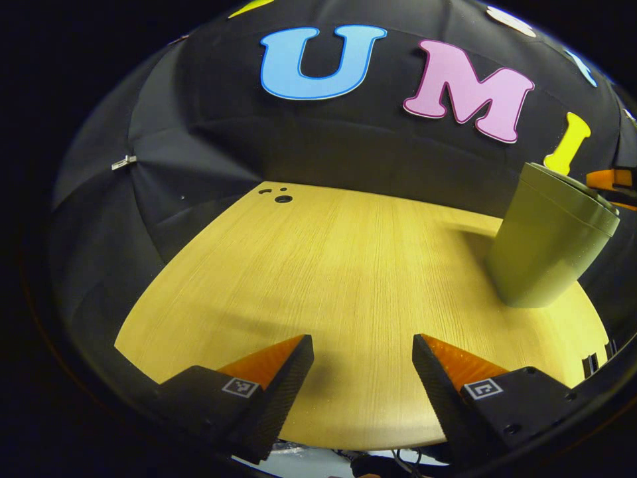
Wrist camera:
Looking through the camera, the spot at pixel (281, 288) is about 13.9 inches away.
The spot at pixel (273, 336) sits 10.7 inches from the camera.
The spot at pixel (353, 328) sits 11.2 inches from the camera.
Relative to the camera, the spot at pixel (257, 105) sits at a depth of 19.2 inches.
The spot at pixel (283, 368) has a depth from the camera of 3.8 inches.
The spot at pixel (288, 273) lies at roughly 15.3 inches from the camera.
